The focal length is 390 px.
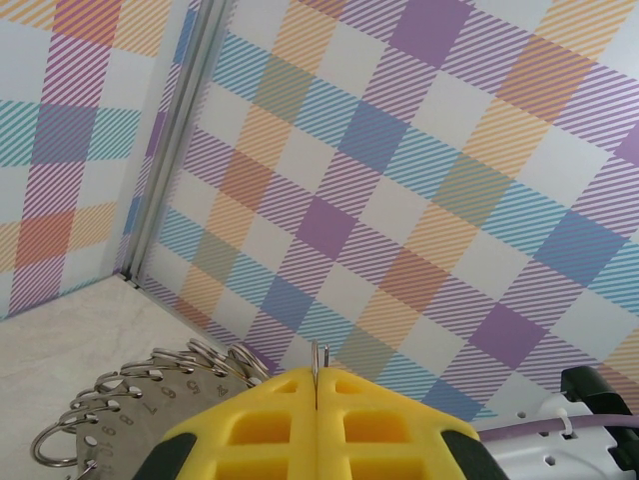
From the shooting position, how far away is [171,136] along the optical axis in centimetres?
72.9

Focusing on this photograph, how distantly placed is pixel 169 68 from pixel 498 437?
68.8 cm

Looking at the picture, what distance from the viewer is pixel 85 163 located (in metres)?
0.609

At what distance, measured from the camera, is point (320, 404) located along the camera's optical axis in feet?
0.238

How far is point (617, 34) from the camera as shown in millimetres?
497

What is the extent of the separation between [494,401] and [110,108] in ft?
2.604

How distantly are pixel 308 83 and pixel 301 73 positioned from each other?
20 mm

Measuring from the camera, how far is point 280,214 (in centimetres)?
72.7

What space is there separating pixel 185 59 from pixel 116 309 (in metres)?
0.466

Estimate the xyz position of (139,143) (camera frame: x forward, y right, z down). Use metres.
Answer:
(0.694, -0.311, -0.174)

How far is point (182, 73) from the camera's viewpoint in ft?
2.243

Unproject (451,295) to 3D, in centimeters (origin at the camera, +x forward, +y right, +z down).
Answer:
(65.8, 23.2, 9.1)

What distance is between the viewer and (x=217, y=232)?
30.87 inches

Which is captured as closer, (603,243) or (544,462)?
(544,462)

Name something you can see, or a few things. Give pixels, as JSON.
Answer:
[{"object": "keyring", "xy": [106, 403]}]

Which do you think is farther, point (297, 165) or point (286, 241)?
point (286, 241)

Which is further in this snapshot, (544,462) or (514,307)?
(514,307)

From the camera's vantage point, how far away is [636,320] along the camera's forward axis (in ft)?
1.884
